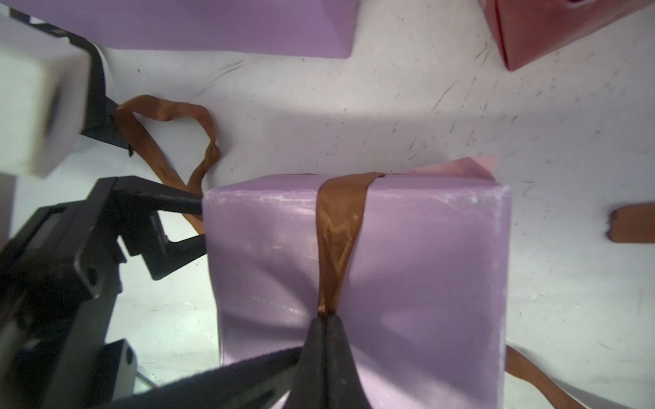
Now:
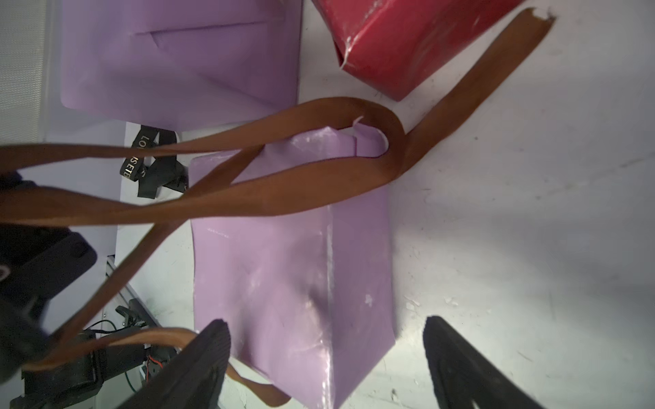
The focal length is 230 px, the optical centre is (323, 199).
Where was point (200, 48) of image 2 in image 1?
out of view
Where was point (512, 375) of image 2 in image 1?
[588, 362]
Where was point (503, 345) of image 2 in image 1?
[584, 337]
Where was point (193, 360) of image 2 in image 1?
on the gripper
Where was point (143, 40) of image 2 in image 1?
out of view
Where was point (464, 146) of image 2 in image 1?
[582, 139]
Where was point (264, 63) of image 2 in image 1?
out of view
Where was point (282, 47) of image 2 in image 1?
out of view
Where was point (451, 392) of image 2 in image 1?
on the gripper
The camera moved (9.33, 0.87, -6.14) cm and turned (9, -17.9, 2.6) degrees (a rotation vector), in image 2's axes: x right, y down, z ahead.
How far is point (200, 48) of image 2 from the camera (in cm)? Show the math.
Same point in image 1: out of view, so can't triangulate
Estimated depth ≈ 14.6 cm
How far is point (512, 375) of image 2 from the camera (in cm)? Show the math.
Same point in image 1: (588, 362)
Lens distortion: small, but non-square pixels can throw off triangulation
Estimated depth ≈ 12.9 cm
